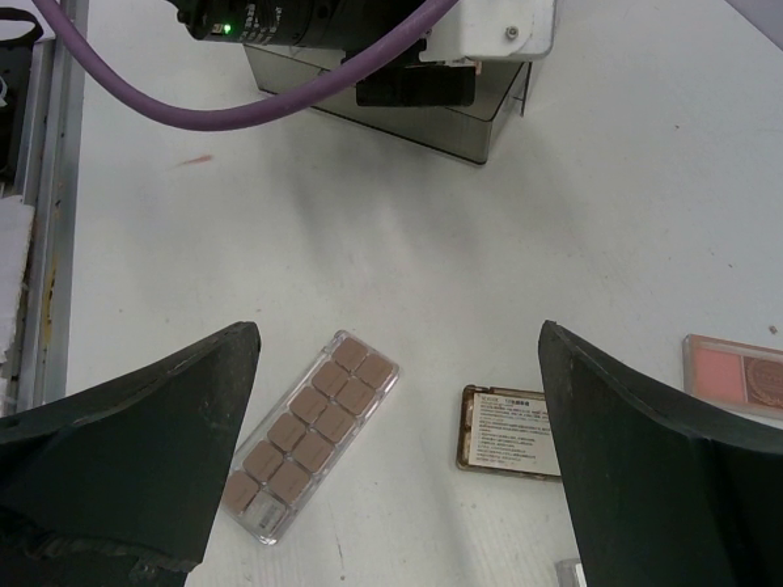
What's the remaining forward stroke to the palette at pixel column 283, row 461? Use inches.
1.1 inches
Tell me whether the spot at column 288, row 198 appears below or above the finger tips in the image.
above
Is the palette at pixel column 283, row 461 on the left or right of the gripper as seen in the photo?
left
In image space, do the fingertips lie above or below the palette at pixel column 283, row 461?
above
